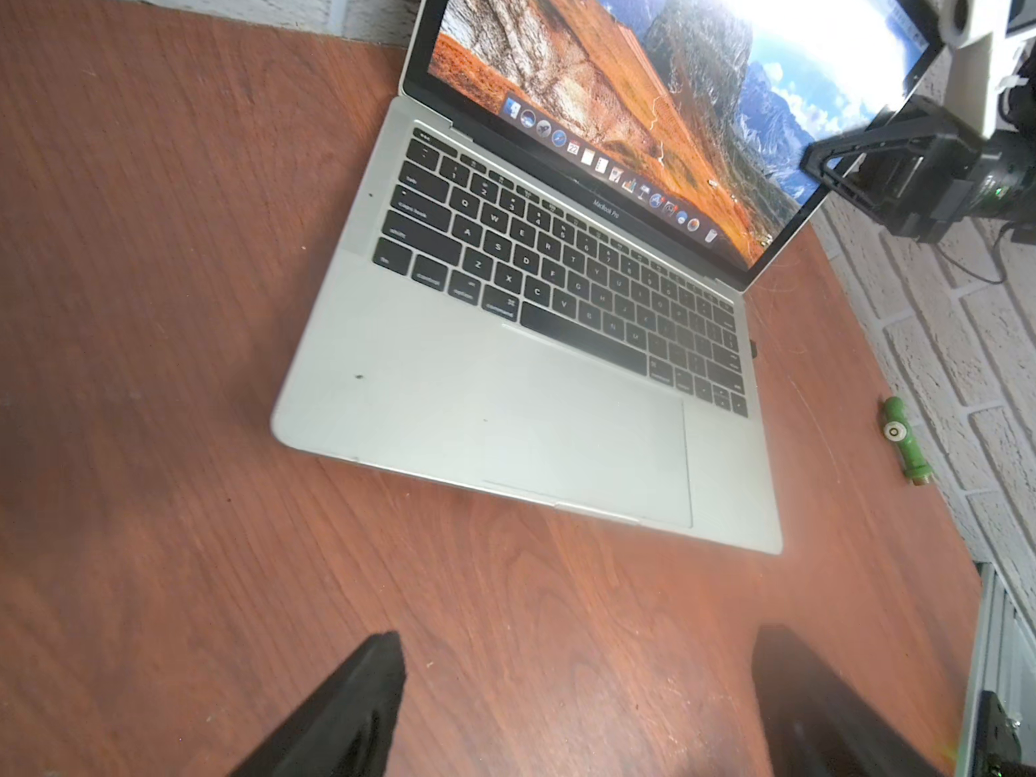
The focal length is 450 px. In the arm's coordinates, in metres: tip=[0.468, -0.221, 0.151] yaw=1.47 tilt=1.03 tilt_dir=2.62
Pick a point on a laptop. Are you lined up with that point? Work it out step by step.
Laptop: pixel (523, 355)
Going straight down, the gripper lands at: (410, 627)
Offset right in the picture: about 0.041 m
Offset up in the picture: about 0.132 m
Picture right, in the arm's axes = (cos(yaw), sin(yaw)) = (cos(1.47), sin(1.47)) = (0.101, 0.995)
Picture up, in the arm's axes = (-sin(yaw), cos(yaw)) = (-0.995, 0.101)
Move = offset right * picture right + offset up * picture up = 0.041 * (0.101, 0.995) + 0.132 * (-0.995, 0.101) = (-0.127, 0.054) m
New position = tip + move = (0.468, -0.221) + (-0.127, 0.054) = (0.341, -0.167) m
Distance to move = sqrt((-0.127)^2 + 0.054^2) = 0.138 m
Lined up (within 0.02 m)? 0.138 >= 0.02, so no
